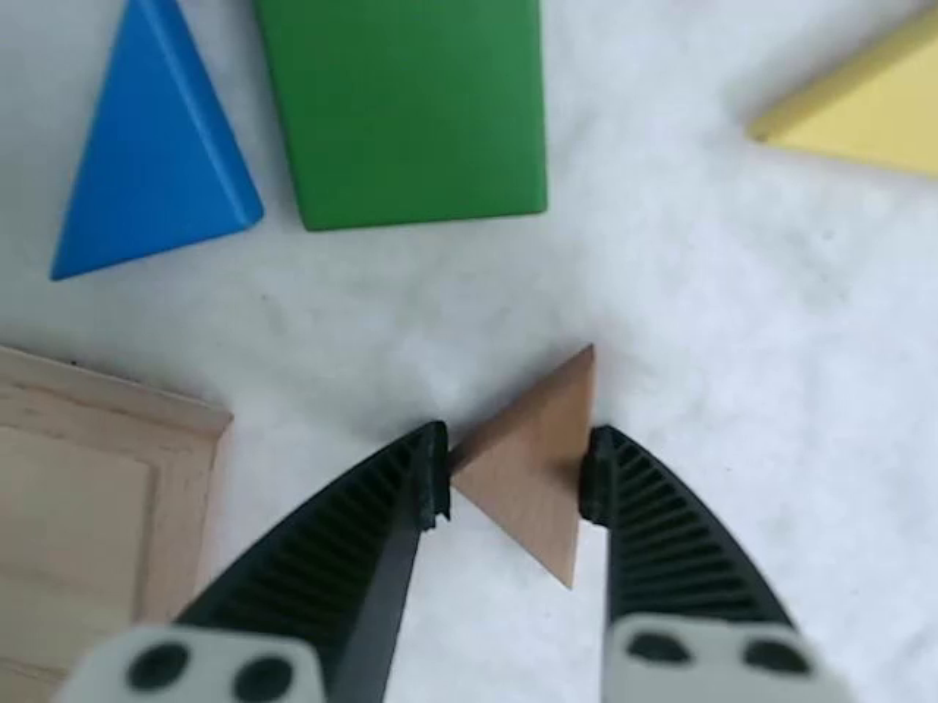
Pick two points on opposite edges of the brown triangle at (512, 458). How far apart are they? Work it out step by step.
Actual size ≈ 2.3 cm
Edge pixels: (454, 452), (579, 466)
Apparent size = sqrt((579 - 454)^2 + (466 - 452)^2) = 126 px
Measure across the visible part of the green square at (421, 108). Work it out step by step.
Actual size ≈ 3.6 cm
Edge pixels: (281, 115), (543, 103)
Apparent size = sqrt((543 - 281)^2 + (115 - 103)^2) = 262 px
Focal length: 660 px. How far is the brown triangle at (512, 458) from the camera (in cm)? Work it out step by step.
Distance from the camera = focal length * actual size / apparent size = 660 * 2.3 / 126 = 12.0 cm
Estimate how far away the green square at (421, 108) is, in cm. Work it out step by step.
Distance from the camera = focal length * actual size / apparent size = 660 * 3.6 / 262 = 9.1 cm
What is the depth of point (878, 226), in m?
0.103
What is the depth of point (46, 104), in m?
0.101
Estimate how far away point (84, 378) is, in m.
0.112
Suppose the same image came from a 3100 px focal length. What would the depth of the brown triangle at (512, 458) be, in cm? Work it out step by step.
Distance from the camera = focal length * actual size / apparent size = 3100 * 2.3 / 126 = 56.6 cm
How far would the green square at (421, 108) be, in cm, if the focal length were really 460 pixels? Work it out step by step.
Distance from the camera = focal length * actual size / apparent size = 460 * 3.6 / 262 = 6.3 cm
